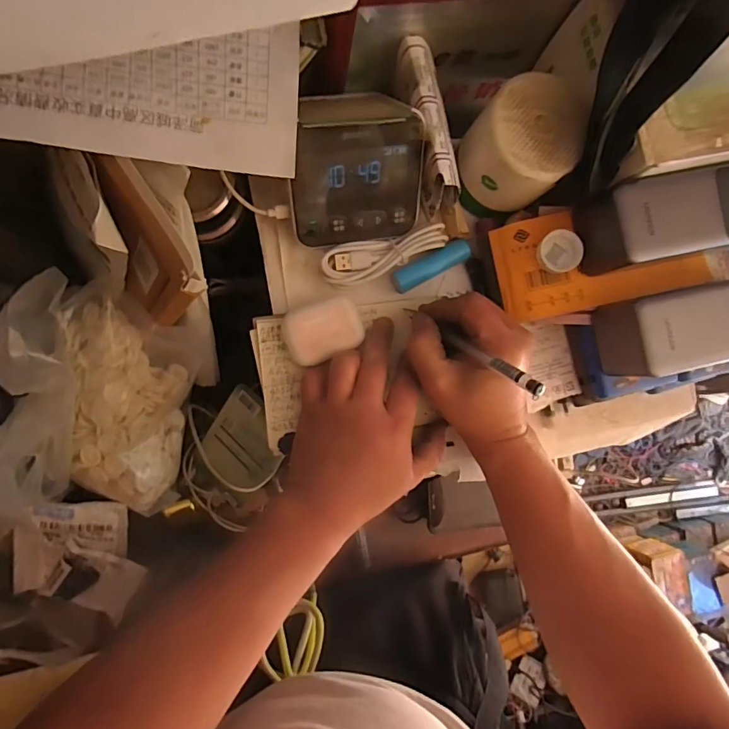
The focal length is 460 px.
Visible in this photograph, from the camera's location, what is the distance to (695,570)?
122.2 cm

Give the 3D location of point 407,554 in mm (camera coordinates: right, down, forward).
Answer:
(54, 237, 575)

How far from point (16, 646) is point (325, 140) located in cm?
60.1

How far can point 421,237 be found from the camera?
14.31 inches

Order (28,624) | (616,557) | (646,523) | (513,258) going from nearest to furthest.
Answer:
1. (616,557)
2. (513,258)
3. (28,624)
4. (646,523)

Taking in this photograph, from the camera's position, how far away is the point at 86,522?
1.470 feet

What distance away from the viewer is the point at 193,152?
11.02 inches

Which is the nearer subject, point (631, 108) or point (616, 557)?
point (631, 108)

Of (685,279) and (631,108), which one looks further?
(685,279)

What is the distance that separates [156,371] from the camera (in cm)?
43.1

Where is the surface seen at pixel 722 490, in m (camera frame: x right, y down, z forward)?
(1.063, 0.374, 1.368)

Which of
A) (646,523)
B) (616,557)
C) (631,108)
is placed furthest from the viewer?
(646,523)

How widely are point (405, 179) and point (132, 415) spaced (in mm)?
322

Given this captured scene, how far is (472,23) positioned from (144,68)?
0.222m

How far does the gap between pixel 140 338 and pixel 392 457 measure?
9.65 inches

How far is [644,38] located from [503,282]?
0.161 metres

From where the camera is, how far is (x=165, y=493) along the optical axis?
0.477 meters

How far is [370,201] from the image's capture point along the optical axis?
339mm

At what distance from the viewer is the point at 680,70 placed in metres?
0.254

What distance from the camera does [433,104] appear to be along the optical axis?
311mm

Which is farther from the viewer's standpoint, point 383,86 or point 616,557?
point 383,86

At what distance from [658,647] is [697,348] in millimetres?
192

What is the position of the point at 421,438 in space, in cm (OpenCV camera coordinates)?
(4.4, 5.7, 35.6)
